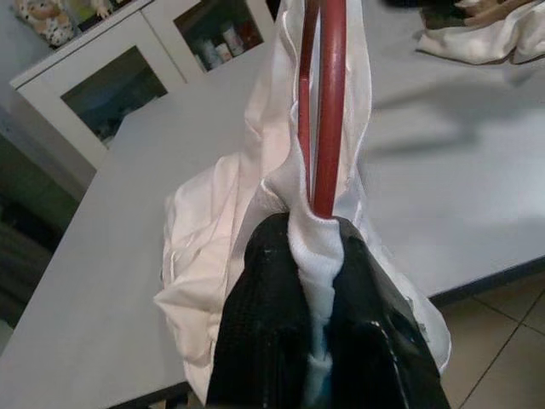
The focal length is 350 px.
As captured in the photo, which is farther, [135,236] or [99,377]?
[135,236]

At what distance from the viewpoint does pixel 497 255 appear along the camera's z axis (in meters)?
0.227

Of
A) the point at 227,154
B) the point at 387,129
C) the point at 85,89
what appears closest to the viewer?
the point at 387,129

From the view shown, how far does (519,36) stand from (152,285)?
0.451 metres

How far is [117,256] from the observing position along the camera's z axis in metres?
0.419

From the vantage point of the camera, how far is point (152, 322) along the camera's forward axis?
1.029 feet

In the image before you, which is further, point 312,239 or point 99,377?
point 99,377

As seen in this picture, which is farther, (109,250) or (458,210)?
(109,250)

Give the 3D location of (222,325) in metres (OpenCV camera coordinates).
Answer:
(-0.009, 0.021, 0.062)

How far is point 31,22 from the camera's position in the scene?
107.0 cm

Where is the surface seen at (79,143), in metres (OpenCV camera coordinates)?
(-0.534, -0.171, 0.938)

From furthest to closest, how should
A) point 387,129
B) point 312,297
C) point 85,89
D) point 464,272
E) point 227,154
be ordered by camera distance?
point 85,89
point 227,154
point 387,129
point 464,272
point 312,297

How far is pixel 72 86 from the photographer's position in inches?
34.62

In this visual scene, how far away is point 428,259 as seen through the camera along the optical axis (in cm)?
24.5

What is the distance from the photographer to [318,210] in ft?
0.227

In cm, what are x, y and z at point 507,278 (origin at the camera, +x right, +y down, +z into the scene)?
(14.8, 4.6, 21.9)

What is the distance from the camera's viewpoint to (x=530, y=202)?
0.796 feet

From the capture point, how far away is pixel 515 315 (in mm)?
857

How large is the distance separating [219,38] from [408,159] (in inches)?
37.59

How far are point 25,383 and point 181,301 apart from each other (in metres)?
0.208

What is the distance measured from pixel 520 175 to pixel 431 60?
234 mm

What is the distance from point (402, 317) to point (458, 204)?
239 millimetres

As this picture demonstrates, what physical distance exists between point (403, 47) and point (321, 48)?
1.620 feet
